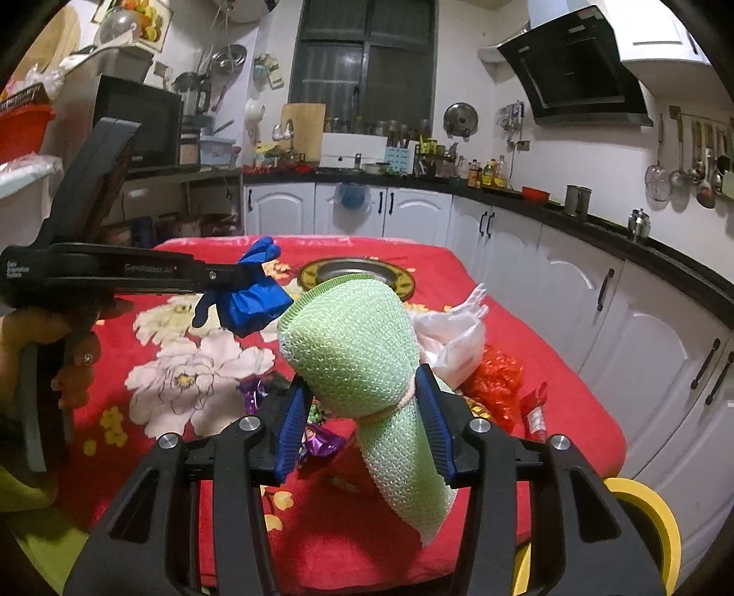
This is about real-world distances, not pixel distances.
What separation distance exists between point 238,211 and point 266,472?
1.646 m

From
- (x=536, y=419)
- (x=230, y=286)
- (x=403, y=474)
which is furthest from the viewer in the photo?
(x=536, y=419)

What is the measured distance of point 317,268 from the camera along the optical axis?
50.0 centimetres

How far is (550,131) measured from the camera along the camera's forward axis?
49.06 inches

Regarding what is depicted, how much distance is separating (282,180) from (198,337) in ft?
4.534

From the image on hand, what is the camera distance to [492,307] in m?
0.436

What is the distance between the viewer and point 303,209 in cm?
152.5

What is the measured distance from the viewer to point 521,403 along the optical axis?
247 mm

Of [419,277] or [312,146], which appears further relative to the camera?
[312,146]

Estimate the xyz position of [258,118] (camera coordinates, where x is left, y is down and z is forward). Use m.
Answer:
(0.732, -1.250, 1.533)

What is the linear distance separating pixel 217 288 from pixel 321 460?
0.144m

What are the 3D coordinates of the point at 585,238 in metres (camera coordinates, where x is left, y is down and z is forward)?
(-0.667, -0.189, 0.646)

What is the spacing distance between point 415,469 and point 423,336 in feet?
0.504

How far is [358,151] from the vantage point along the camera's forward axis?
75.00 inches

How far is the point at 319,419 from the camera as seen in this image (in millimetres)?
218

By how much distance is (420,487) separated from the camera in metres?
0.096

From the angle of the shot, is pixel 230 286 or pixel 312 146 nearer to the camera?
pixel 230 286
